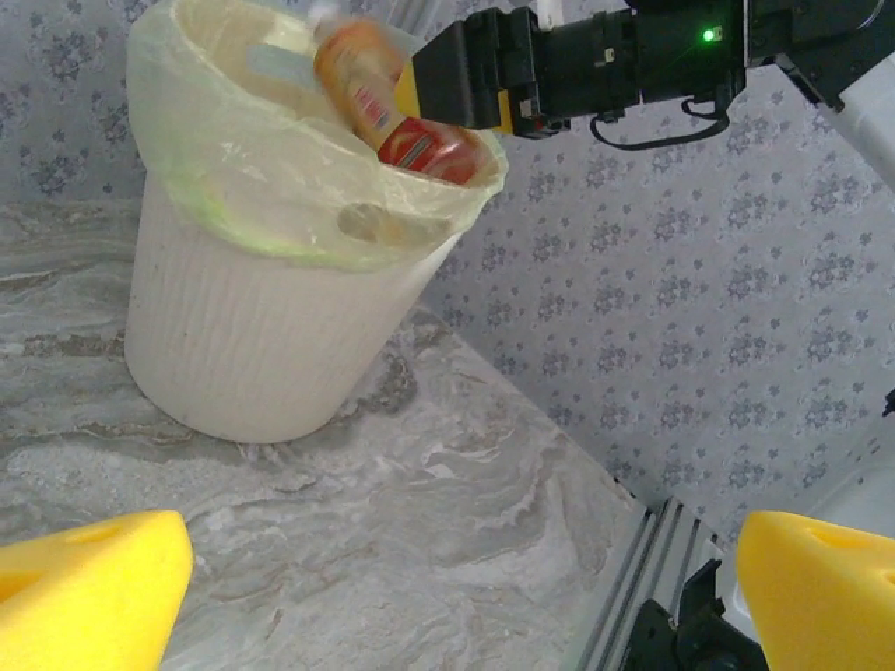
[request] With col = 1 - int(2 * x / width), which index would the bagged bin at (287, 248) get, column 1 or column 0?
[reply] Column 1
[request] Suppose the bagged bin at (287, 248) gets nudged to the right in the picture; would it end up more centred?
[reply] Yes
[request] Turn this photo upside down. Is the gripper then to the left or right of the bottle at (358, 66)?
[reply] Left
